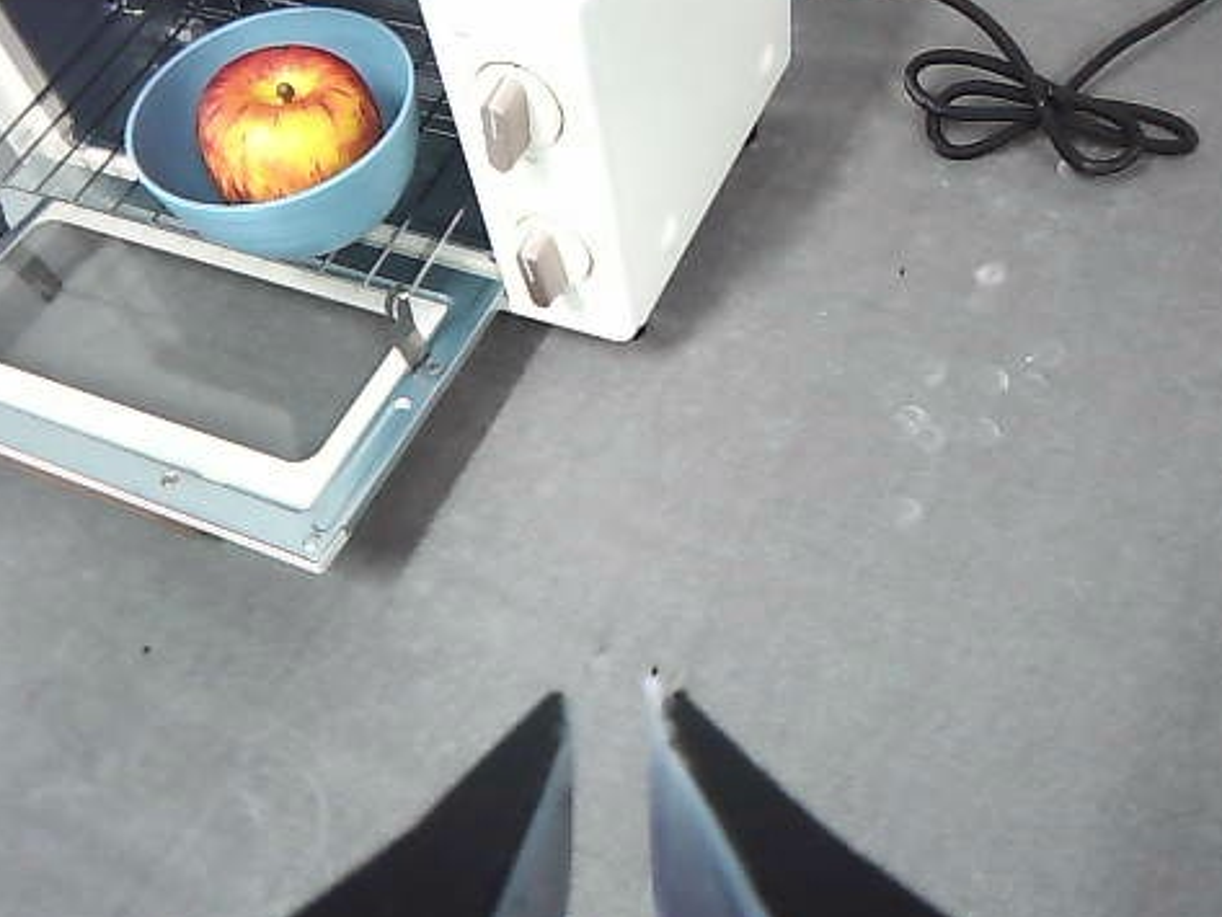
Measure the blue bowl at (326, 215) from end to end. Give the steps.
Physical size: about 12.1 cm
Opposite edges: (127, 133), (417, 133)
Apparent size = 417 - 127 = 290 px
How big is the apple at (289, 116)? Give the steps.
Physical size: about 6.8 cm
Opposite edges: (200, 146), (367, 91)
Apparent size = sqrt((367 - 200)^2 + (146 - 91)^2) = 176 px
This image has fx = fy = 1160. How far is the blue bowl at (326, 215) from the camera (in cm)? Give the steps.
Distance = focal length * physical size / apparent size = 1160 * 12.1 / 290 = 48.4 cm
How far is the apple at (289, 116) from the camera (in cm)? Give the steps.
Distance = focal length * physical size / apparent size = 1160 * 6.8 / 176 = 44.8 cm
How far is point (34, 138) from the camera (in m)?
0.595
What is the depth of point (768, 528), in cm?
49.9
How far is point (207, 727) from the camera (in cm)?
47.8
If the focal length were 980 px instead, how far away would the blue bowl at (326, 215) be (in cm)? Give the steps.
Distance = focal length * physical size / apparent size = 980 * 12.1 / 290 = 40.9 cm
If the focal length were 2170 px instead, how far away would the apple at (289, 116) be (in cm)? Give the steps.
Distance = focal length * physical size / apparent size = 2170 * 6.8 / 176 = 83.8 cm
